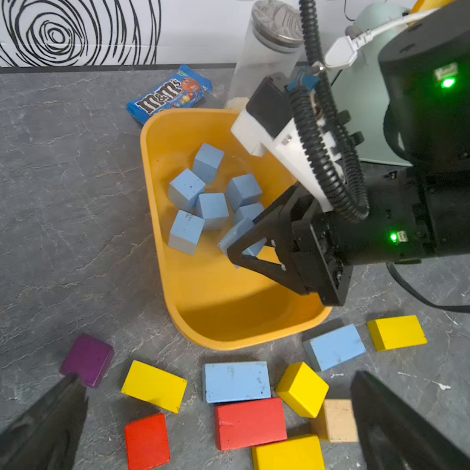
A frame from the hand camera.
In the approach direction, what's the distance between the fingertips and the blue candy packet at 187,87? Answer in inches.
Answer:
15.8 inches
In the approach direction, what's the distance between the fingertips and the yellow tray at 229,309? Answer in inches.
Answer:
6.4 inches
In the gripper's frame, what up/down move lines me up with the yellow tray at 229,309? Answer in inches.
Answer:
Down: 5.0 inches
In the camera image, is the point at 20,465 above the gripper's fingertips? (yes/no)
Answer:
No
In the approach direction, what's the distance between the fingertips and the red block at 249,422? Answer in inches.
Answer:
3.2 inches
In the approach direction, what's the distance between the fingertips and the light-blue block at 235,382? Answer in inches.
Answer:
4.1 inches
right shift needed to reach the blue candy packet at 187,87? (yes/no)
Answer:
No
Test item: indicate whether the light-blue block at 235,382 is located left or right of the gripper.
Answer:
Right
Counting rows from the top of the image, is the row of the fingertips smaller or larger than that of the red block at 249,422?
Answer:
Smaller
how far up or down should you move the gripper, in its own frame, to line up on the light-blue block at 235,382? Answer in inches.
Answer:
Down: 5.9 inches
